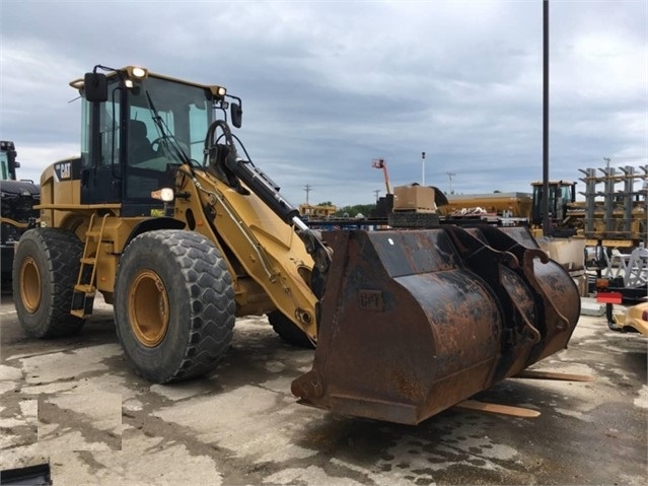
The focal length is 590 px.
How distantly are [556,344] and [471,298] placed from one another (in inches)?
46.9

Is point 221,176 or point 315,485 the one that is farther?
point 221,176

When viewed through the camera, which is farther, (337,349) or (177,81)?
(177,81)

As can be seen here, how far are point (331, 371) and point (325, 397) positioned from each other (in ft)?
0.53

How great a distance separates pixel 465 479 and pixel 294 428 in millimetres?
1235

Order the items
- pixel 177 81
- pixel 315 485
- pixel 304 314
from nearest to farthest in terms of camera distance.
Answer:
pixel 315 485, pixel 304 314, pixel 177 81

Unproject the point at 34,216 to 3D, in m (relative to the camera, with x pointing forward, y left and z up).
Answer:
(11.64, 5.68, 0.52)

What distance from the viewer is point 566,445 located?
12.2 ft

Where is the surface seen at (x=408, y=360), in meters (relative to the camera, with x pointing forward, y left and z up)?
(3.27, -0.47, -0.65)

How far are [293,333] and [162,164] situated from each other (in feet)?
7.54

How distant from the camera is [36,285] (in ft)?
23.8

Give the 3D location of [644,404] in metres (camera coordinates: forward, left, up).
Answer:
(4.57, -2.47, -1.25)

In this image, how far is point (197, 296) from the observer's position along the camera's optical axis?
15.1 ft

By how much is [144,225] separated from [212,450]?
2818mm

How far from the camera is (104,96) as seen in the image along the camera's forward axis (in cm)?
554

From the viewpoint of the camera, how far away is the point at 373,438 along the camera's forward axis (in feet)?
12.4

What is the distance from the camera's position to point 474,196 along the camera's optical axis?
26.1m

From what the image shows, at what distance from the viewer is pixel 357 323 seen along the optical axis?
3.49 meters

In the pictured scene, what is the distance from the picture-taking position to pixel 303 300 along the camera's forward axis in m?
4.87

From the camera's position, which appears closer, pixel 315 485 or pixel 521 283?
pixel 315 485

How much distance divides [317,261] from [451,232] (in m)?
0.99

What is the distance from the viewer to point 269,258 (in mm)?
5059

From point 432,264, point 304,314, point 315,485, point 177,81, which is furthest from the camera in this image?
point 177,81
